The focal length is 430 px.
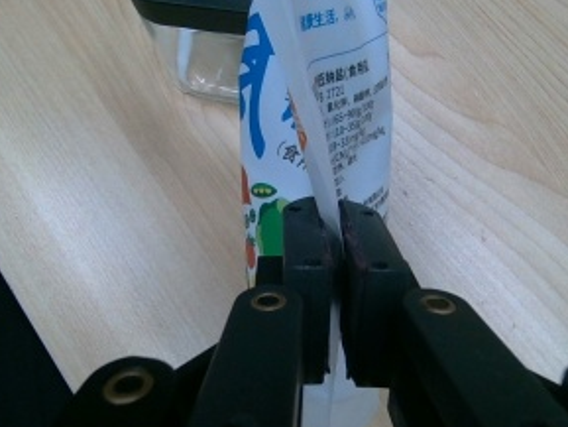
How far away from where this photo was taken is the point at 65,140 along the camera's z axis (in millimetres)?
237

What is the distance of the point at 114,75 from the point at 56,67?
0.035m

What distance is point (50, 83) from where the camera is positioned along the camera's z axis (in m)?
0.245

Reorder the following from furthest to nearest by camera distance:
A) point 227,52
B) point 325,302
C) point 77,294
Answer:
point 227,52 → point 77,294 → point 325,302

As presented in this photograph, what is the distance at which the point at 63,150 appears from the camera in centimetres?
23.6

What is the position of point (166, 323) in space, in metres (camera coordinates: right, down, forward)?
(-0.060, 0.056, 0.215)

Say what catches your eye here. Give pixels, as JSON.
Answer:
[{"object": "pouch", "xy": [319, 111]}]

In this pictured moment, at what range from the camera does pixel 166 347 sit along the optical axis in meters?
0.212

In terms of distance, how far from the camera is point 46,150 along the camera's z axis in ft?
0.774

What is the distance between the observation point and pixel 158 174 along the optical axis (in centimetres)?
23.3

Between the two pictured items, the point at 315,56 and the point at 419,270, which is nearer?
the point at 315,56

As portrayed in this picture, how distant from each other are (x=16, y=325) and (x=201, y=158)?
6.59 inches

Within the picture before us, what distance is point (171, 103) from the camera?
242mm

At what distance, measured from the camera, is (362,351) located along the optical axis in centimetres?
8.0

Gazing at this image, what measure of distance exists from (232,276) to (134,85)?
124 millimetres

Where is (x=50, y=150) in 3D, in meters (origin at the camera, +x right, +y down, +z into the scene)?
(-0.130, -0.035, 0.236)

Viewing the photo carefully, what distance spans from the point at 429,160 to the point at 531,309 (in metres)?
0.094
